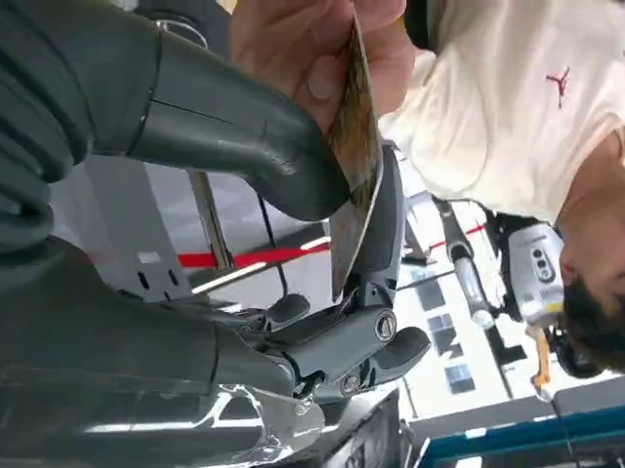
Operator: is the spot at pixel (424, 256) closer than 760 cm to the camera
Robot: yep
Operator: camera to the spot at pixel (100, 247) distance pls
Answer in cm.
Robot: 106.3 cm
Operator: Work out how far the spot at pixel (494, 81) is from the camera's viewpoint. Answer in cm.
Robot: 61.1 cm
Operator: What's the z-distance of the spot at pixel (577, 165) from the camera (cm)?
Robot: 62.6 cm
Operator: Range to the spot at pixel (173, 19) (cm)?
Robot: 151.4 cm
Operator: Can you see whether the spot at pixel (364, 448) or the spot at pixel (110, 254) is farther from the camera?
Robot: the spot at pixel (364, 448)
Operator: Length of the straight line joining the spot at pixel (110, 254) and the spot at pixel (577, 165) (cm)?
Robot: 99.9 cm
